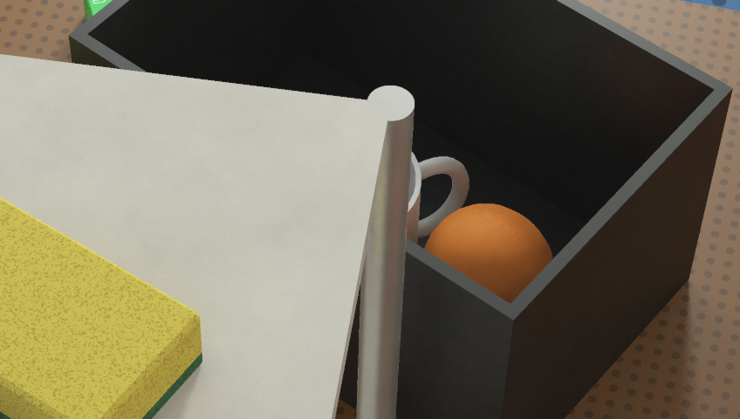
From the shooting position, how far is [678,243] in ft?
4.030

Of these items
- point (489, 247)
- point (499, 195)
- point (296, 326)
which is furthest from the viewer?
point (499, 195)

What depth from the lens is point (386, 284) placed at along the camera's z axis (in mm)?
1037

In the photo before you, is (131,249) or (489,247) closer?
(131,249)

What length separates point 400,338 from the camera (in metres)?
1.139

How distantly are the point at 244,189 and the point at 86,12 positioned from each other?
51.1 cm

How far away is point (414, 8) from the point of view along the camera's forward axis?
4.219 ft

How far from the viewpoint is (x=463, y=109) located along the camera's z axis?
1318 millimetres

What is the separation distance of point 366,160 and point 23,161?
148 mm

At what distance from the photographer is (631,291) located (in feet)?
3.941

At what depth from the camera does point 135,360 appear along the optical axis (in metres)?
0.822

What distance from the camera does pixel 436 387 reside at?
114.7 cm

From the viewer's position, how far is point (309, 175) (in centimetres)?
92.3

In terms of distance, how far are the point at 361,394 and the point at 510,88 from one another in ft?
0.805

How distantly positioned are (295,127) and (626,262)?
0.288 m

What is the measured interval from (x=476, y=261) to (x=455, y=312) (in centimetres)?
9.5

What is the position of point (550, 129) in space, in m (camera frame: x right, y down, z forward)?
(0.107, -0.047, 1.274)

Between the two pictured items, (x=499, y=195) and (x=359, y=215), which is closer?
(x=359, y=215)

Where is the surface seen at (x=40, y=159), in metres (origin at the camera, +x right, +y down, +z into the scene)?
(-0.142, -0.022, 0.925)

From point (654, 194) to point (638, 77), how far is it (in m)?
0.083

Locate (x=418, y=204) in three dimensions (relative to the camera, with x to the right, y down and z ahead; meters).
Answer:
(0.027, -0.003, 1.210)

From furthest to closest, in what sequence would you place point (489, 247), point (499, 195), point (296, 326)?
point (499, 195) > point (489, 247) > point (296, 326)

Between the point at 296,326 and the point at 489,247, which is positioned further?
the point at 489,247
